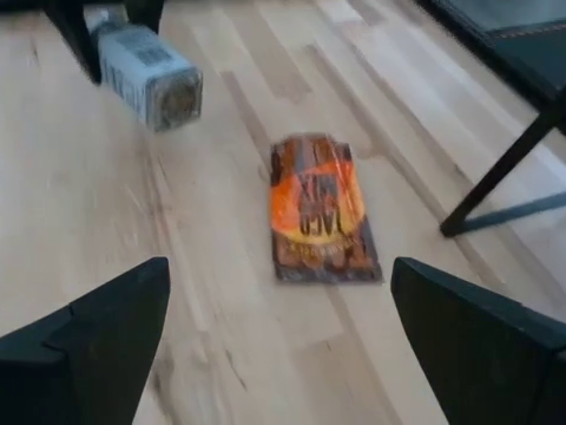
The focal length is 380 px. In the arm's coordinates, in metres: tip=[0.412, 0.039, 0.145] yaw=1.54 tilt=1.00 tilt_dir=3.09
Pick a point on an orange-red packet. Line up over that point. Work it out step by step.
Orange-red packet: at (324, 248)
Going straight down, the gripper lands at: (258, 392)
Gap right in the image ≈ 0.051 m
Gap up in the image ≈ 0.100 m
Image right, in the arm's axes = (cos(yaw), sin(yaw)) = (cos(1.54), sin(1.54)) = (0.031, 1.000)
Image up, in the arm's axes = (-sin(yaw), cos(yaw)) = (-1.000, 0.031)
Move = gap right · image right + gap up · image up = 0.051 · (0.031, 1.000) + 0.100 · (-1.000, 0.031) = (-0.098, 0.054) m
Target = tip + move = (0.412, 0.039) + (-0.098, 0.054) = (0.314, 0.093) m
Distance to move = √((-0.098)² + 0.054²) = 0.112 m
Lined up to begin with (within 0.02 m)? 0.112 ≥ 0.02, so no
